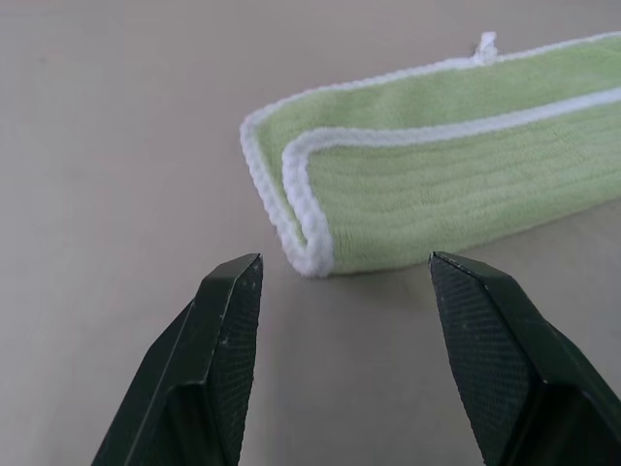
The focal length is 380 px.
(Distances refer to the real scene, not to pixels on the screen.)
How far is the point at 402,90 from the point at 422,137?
1.20 inches

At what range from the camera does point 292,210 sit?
0.440 feet

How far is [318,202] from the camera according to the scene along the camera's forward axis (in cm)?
13.3

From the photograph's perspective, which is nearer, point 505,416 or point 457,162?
point 505,416

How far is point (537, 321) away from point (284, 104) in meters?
0.132

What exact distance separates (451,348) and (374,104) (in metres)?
0.114

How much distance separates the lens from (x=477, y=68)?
0.191m

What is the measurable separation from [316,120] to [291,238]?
5.6cm

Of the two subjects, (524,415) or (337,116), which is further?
(337,116)

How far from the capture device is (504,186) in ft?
0.490

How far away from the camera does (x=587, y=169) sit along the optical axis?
158mm

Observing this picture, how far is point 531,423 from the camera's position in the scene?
0.060 m

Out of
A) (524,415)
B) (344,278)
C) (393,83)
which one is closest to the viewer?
(524,415)

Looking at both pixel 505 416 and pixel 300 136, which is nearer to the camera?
pixel 505 416

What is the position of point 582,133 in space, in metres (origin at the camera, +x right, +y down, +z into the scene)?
(0.122, -0.045, 0.169)

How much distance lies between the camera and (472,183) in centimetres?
14.8

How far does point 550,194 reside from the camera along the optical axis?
0.493 feet

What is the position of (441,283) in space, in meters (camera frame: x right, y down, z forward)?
(0.033, 0.013, 0.097)

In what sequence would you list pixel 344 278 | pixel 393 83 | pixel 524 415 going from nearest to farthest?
pixel 524 415 < pixel 344 278 < pixel 393 83

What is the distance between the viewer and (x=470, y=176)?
0.150 metres

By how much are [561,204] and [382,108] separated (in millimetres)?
82

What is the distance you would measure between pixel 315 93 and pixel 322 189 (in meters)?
0.054

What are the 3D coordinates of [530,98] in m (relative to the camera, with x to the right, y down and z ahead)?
(0.105, -0.065, 0.181)
